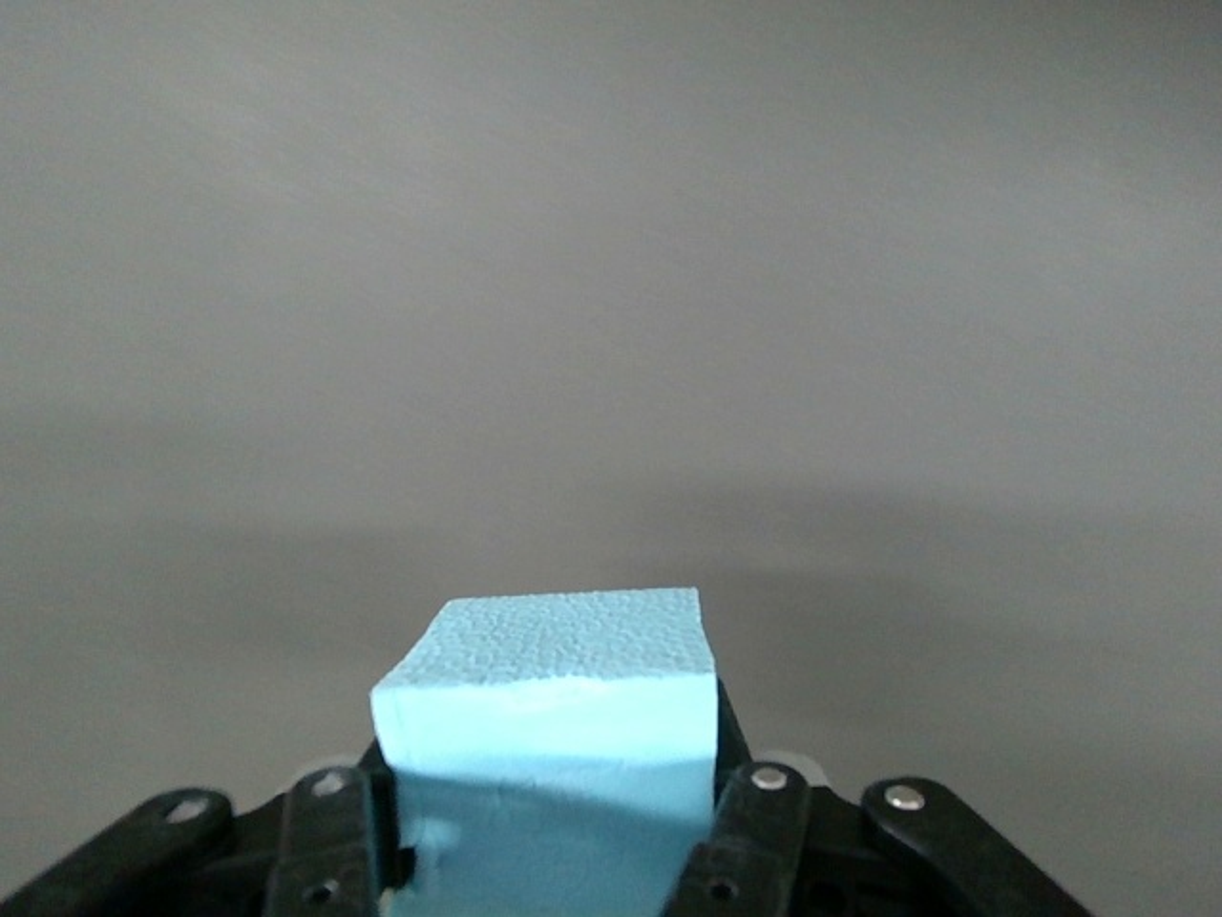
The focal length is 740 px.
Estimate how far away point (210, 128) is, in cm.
31.4
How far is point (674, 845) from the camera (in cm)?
12.8
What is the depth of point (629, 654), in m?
0.13
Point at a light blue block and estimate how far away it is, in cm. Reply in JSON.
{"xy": [545, 725], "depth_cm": 12.4}
